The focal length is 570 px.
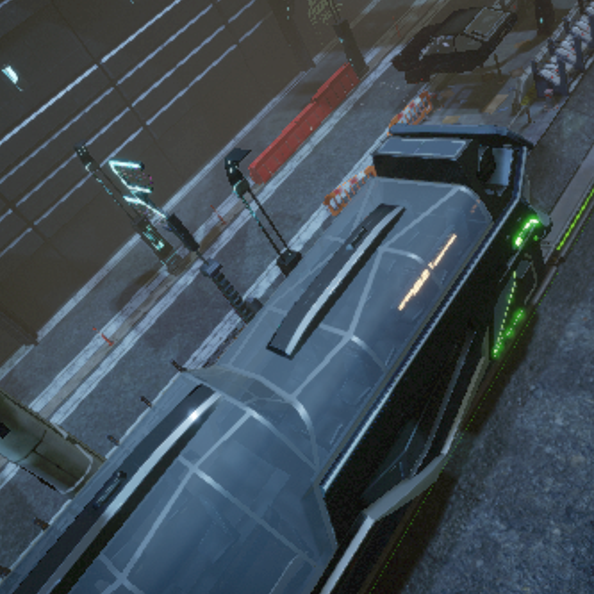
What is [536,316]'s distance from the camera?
13.8 meters

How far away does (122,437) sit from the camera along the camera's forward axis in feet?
53.4

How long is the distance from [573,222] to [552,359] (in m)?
4.00

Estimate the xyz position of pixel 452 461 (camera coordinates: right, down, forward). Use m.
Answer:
(3.44, 3.59, 12.39)

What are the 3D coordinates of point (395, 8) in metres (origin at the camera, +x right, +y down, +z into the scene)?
(5.06, -14.72, 28.60)

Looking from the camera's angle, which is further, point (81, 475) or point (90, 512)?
point (81, 475)

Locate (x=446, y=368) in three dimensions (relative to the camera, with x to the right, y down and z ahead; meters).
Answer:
(2.70, 1.26, 10.05)

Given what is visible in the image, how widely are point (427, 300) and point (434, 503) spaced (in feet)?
15.6

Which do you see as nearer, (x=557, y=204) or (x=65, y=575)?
(x=65, y=575)

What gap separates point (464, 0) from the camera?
1000 inches

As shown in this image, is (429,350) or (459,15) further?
(459,15)

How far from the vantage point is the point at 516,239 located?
10.8m

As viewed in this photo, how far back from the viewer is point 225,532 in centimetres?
808

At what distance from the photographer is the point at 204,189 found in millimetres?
24475

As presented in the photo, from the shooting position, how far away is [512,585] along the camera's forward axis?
10.3m

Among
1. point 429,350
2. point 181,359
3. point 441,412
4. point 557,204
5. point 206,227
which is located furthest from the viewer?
point 206,227

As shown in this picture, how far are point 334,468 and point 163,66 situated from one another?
2036 centimetres

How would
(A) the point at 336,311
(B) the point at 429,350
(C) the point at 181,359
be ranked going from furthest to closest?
(C) the point at 181,359, (A) the point at 336,311, (B) the point at 429,350

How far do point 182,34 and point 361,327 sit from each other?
18367mm

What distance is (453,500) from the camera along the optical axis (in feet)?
38.7

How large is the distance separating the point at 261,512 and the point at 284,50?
24.6m

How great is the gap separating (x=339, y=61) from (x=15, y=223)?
52.9 ft

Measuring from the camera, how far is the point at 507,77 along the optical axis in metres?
19.5
